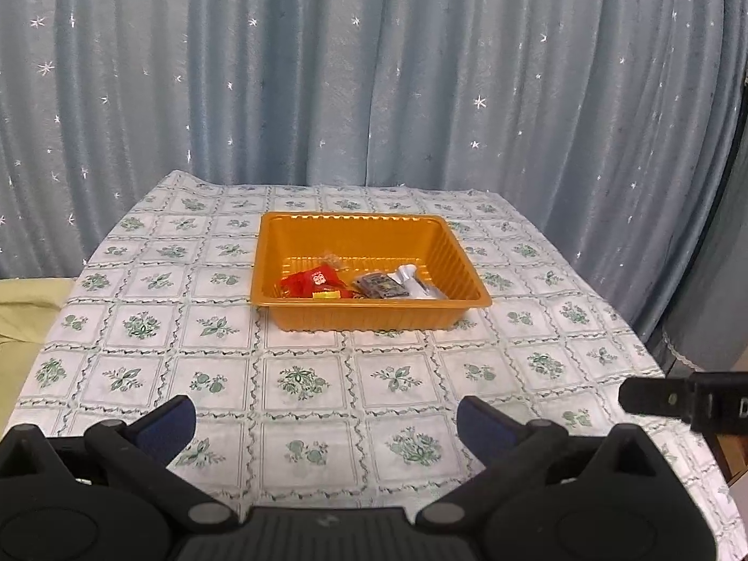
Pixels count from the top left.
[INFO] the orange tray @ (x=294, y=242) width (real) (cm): 27
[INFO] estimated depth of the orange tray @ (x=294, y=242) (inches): 23
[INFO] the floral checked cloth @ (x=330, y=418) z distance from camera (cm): 38
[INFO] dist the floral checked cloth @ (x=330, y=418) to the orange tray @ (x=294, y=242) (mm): 292
